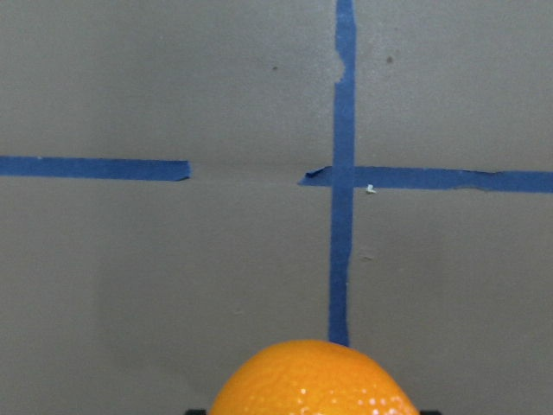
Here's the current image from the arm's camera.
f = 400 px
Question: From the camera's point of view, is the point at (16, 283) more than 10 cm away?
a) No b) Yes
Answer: b

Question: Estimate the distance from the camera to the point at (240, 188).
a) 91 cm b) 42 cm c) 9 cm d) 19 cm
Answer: d

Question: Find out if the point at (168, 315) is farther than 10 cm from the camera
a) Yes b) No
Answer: a

